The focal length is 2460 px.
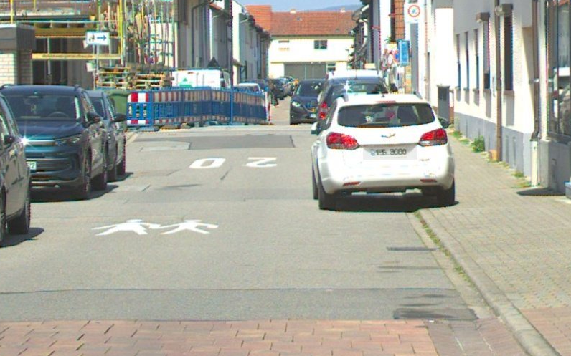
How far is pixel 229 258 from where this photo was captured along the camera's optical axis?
75.8 feet

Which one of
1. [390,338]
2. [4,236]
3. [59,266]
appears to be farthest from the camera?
[4,236]

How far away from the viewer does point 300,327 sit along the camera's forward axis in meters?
16.3

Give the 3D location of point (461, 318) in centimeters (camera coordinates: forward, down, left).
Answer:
(1698, 96, -122)

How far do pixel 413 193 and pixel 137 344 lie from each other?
17271 millimetres

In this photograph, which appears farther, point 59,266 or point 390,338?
point 59,266

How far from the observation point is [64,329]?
16.3m

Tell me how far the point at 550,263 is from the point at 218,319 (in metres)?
5.19

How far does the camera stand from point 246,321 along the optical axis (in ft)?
54.9

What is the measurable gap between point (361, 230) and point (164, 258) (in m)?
5.40

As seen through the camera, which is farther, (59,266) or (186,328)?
(59,266)

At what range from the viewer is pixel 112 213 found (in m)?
31.9

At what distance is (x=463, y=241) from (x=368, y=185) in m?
6.08

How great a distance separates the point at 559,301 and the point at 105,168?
1858 cm

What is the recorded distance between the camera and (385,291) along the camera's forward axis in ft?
62.8

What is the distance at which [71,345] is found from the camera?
15259 mm

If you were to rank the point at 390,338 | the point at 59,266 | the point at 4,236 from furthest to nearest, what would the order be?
the point at 4,236
the point at 59,266
the point at 390,338

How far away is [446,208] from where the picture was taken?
31.8 meters

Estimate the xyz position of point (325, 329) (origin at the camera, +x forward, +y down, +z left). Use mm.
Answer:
(16093, 988, -261)

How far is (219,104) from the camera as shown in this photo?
6737 cm

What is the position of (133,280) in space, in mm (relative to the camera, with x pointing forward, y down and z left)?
(19969, 824, 1224)

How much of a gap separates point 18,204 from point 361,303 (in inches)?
305
